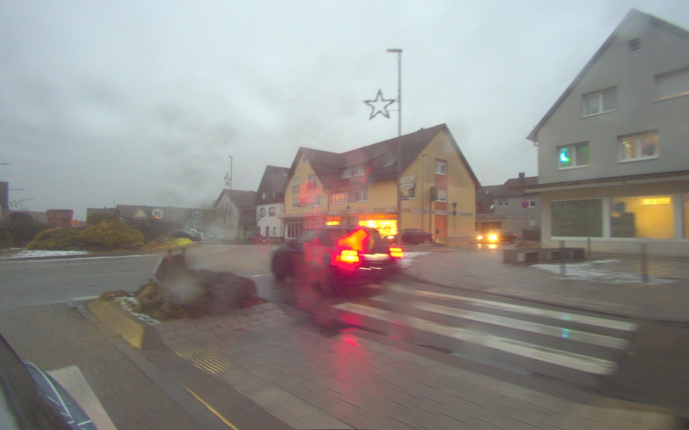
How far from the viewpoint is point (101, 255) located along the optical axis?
14203 millimetres

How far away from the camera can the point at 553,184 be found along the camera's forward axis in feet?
68.4

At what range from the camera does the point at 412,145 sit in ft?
125

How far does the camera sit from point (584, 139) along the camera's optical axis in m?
20.5

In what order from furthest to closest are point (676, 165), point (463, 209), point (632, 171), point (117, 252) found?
point (463, 209) → point (632, 171) → point (676, 165) → point (117, 252)

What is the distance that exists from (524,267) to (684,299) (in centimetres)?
446

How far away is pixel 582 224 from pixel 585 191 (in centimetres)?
183

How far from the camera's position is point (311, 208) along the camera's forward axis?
153 feet

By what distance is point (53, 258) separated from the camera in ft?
43.0

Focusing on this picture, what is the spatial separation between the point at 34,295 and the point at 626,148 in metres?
25.4

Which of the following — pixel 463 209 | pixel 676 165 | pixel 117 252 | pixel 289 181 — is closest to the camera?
pixel 117 252

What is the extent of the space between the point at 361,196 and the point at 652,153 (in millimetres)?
24091

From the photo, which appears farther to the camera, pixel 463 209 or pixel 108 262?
pixel 463 209

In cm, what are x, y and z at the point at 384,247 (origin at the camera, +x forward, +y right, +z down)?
(699, 88, 63)

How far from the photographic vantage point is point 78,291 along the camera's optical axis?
7725 millimetres

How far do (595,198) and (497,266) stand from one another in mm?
13064

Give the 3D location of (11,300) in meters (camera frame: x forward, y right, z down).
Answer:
(6.93, -6.35, 1.62)

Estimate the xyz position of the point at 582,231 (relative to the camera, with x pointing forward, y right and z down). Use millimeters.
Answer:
(20507, 13925, 983)

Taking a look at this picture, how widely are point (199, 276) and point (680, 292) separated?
36.6 ft

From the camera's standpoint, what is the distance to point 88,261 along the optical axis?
43.3ft

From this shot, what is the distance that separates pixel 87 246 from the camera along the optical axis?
1514 centimetres

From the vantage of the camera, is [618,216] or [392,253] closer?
[392,253]
